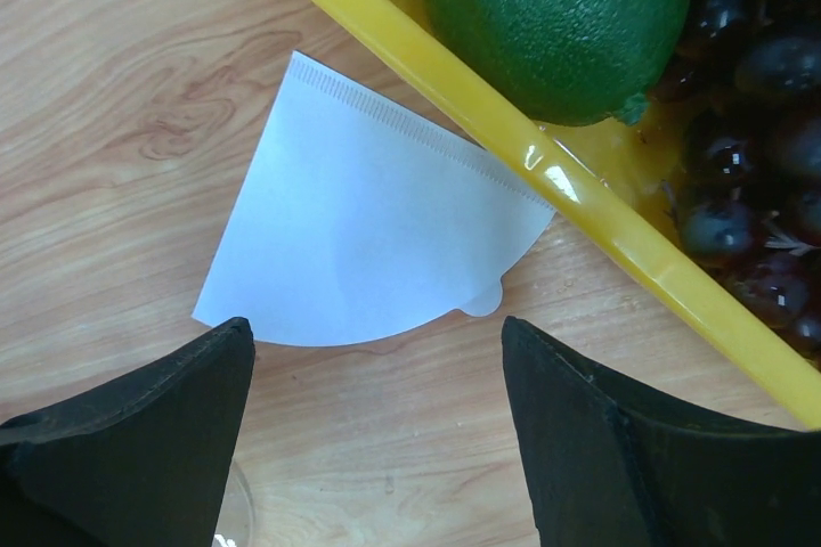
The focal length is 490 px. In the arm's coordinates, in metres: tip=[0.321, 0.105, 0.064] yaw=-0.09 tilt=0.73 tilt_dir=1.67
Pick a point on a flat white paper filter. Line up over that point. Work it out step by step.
Flat white paper filter: pixel (367, 228)
Where the gripper would land: (385, 295)
Gap right in the picture: about -0.006 m
Gap up in the picture: about 0.027 m
Picture right, in the arm's axes = (cos(yaw), sin(yaw)) = (cos(-0.09), sin(-0.09)) = (0.996, -0.090)
Picture up, in the arm's axes = (-sin(yaw), cos(yaw)) = (0.090, 0.996)
Move = gap right * picture right + gap up * picture up = -0.006 * (0.996, -0.090) + 0.027 * (0.090, 0.996) = (-0.004, 0.027) m
Target = tip + move = (0.321, 0.105) + (-0.004, 0.027) = (0.317, 0.132) m
Length of the move = sqrt((-0.004)^2 + 0.027^2) = 0.027 m
Lined up to begin with (within 0.02 m)? 0.027 >= 0.02, so no
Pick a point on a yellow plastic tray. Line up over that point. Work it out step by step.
Yellow plastic tray: pixel (584, 217)
Where the gripper would land: (385, 295)
Gap right in the picture: about 0.061 m
Gap up in the picture: about 0.035 m
Picture right, in the arm's axes = (cos(yaw), sin(yaw)) = (cos(-0.09), sin(-0.09)) = (0.996, -0.090)
Picture up, in the arm's axes = (-sin(yaw), cos(yaw)) = (0.090, 0.996)
Move = gap right * picture right + gap up * picture up = 0.061 * (0.996, -0.090) + 0.035 * (0.090, 0.996) = (0.064, 0.029) m
Target = tip + move = (0.321, 0.105) + (0.064, 0.029) = (0.385, 0.134) m
Length of the move = sqrt(0.064^2 + 0.029^2) = 0.070 m
Lined up to begin with (within 0.02 m)? 0.070 >= 0.02, so no
